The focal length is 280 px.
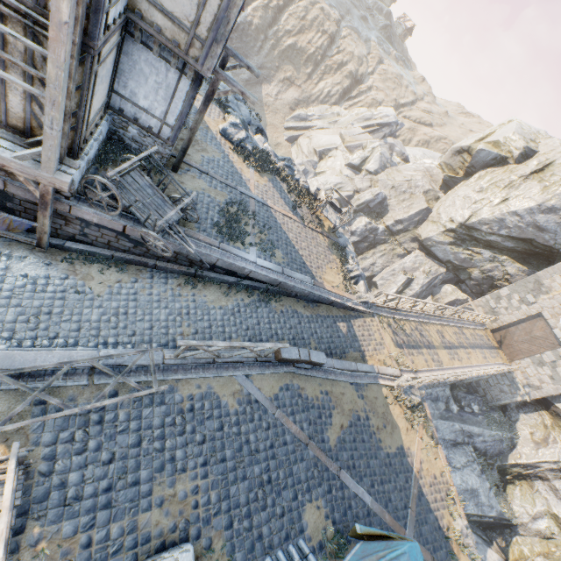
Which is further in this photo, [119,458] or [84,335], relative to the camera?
[84,335]

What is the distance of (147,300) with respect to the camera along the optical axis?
9.88m

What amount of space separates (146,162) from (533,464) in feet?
101

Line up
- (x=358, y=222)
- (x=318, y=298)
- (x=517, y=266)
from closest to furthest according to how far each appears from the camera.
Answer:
1. (x=318, y=298)
2. (x=517, y=266)
3. (x=358, y=222)

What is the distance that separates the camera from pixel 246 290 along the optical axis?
473 inches

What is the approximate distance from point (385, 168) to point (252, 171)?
2855 centimetres

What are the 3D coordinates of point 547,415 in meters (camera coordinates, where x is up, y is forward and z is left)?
(-10.74, 22.39, -21.31)

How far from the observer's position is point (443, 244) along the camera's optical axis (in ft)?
96.8

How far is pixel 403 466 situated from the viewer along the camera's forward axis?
34.9 ft

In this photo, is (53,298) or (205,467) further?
(53,298)

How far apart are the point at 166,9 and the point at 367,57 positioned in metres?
66.7

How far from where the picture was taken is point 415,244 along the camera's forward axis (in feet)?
107

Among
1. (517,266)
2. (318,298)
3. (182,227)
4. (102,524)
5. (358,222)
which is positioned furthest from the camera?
(358,222)

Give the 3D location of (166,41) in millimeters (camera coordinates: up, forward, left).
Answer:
(6417, 7535, 3073)

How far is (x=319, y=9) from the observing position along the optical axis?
49.5m

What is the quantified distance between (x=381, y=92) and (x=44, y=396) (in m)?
65.3

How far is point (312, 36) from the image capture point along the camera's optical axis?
47.5 m

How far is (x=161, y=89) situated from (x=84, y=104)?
318cm

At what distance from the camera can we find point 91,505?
5.26 meters

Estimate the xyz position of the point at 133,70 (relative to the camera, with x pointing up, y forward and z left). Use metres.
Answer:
(6.42, 8.58, 4.49)

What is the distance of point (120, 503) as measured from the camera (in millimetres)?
5508

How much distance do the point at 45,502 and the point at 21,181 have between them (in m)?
7.42

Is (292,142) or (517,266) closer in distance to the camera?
(517,266)
